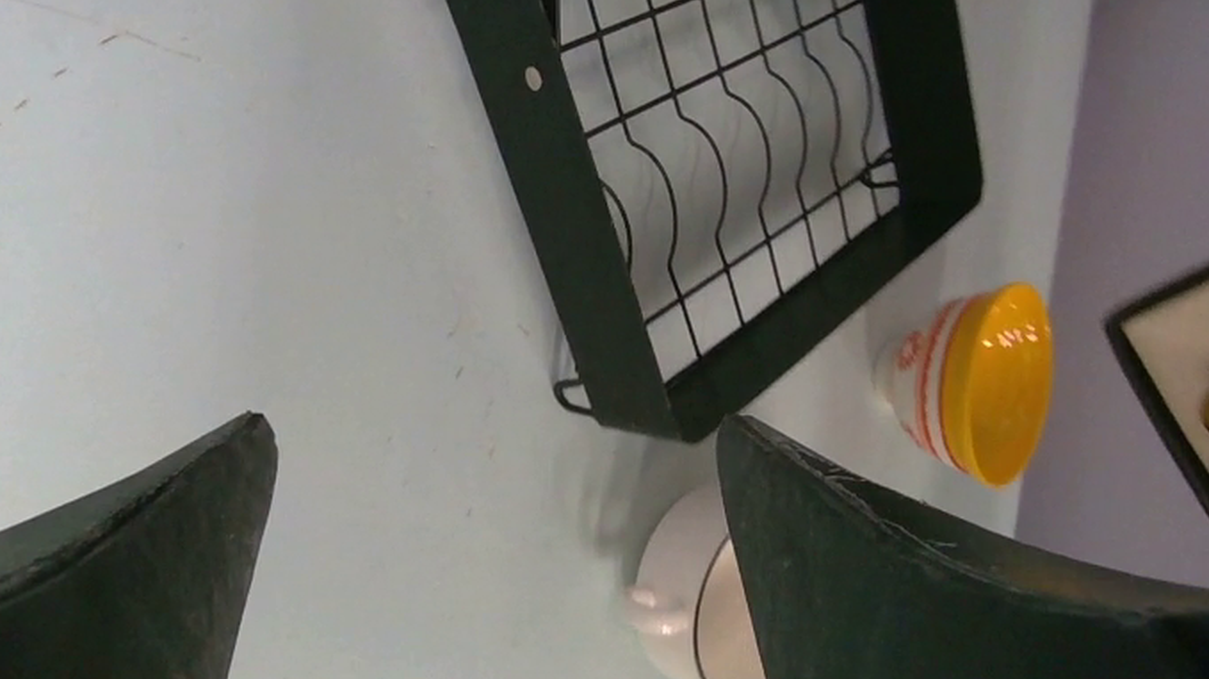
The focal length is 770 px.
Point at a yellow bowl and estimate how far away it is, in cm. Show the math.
Location: (998, 369)
Edges: (987, 483), (1005, 288)
Apparent size = √((1005 − 987)² + (483 − 288)²) = 196 px
Actual size ≈ 11.9 cm
Depth = focal length × actual size ÷ apparent size = 770 × 11.9 ÷ 196 = 46.8 cm
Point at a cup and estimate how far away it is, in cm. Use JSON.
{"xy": [682, 601], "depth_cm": 35.4}
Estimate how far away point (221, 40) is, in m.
0.257
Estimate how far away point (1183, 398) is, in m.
0.274
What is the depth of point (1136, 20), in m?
0.705
